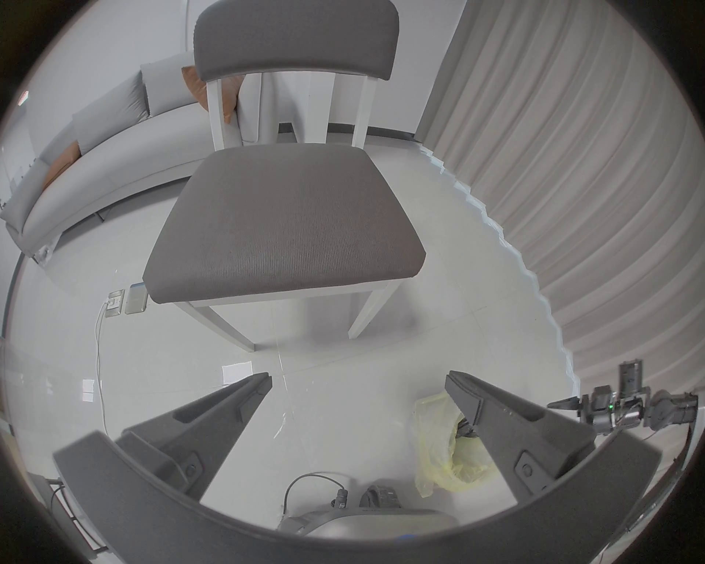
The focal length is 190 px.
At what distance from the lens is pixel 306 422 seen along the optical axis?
46.5 centimetres

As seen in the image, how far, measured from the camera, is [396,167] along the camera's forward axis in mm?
1277

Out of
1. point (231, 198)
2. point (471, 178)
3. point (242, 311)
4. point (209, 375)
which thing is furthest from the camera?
point (471, 178)

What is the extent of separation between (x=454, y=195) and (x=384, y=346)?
1268 millimetres

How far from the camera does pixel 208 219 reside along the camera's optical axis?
8.26 inches

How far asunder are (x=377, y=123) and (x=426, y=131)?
0.494 m

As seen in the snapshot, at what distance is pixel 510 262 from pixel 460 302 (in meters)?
0.630

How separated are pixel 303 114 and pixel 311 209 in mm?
997

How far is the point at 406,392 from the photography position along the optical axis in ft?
1.824

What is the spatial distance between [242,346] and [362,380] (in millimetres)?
368

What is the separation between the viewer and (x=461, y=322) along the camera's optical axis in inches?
28.41

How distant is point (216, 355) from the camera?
50.1 cm

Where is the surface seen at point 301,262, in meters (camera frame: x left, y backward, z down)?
(0.055, -0.207, -0.022)

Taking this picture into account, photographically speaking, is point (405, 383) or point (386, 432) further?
point (405, 383)

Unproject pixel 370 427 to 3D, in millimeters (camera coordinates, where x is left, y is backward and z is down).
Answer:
(-56, -487, 433)

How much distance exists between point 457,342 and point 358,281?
652mm

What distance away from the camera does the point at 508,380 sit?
62.1cm

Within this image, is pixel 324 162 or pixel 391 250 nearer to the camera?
pixel 391 250

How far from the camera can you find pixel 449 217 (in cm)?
107.5

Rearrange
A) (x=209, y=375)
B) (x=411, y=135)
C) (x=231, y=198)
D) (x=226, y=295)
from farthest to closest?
(x=411, y=135), (x=209, y=375), (x=231, y=198), (x=226, y=295)

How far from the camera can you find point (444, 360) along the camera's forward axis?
63.0cm

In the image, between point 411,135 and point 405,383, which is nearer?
point 405,383

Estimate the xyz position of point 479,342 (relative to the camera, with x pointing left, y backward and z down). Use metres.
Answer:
(-0.537, -0.689, 0.251)
